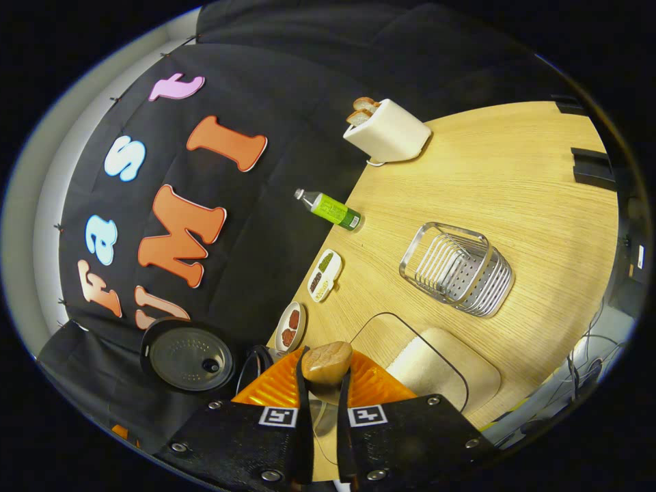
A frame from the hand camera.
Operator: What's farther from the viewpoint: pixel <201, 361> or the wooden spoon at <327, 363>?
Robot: Pixel <201, 361>
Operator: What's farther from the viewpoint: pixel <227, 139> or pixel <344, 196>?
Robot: Pixel <344, 196>
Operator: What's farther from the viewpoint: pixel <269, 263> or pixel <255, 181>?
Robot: Pixel <269, 263>
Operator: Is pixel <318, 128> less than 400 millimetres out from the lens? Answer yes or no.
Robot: No
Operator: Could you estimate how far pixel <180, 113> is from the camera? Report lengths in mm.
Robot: 525 millimetres
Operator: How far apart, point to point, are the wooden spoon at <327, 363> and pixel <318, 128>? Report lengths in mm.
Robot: 817 millimetres
